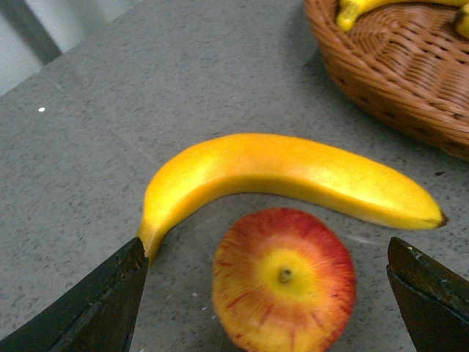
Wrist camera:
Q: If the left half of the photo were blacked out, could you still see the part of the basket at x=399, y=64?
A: yes
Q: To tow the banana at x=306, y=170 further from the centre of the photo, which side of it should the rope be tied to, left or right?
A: right
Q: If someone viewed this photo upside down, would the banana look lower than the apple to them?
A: yes
